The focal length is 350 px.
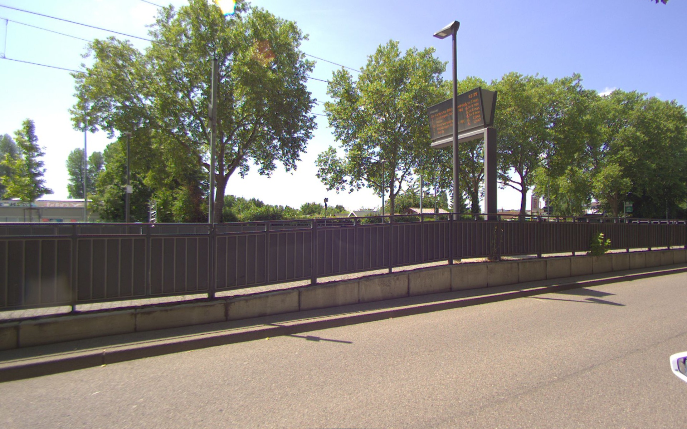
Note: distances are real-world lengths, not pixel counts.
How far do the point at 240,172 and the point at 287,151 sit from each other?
182 inches

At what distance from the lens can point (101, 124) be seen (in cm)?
2449

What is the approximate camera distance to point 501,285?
6675 millimetres

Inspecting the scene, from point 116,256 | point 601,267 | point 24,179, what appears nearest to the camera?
point 116,256

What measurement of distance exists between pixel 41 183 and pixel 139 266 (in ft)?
98.0

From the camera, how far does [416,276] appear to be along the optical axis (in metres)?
6.03

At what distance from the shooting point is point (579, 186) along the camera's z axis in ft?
184

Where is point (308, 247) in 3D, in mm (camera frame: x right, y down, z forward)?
(-549, 434, 5182)

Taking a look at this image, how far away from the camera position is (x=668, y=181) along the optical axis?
57.0 meters

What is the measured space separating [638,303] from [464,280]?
2.81 meters

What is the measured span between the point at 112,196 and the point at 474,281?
54531 mm

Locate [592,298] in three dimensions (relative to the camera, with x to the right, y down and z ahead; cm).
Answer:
(439, 140, 629)

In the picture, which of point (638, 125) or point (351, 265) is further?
point (638, 125)

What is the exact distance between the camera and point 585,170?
57641 millimetres

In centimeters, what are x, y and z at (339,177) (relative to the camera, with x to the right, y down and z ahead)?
(-59, -363, 3343)

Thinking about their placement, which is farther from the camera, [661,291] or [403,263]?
[661,291]

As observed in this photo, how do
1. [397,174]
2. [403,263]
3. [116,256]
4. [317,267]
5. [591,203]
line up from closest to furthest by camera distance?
[116,256] → [317,267] → [403,263] → [397,174] → [591,203]

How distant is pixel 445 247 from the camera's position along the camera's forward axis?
661 centimetres

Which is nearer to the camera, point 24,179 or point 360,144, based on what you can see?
point 24,179

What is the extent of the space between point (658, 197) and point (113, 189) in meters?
89.0

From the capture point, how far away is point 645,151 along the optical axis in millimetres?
53670

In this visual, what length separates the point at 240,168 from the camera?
103 ft

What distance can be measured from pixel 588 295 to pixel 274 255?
5.75m
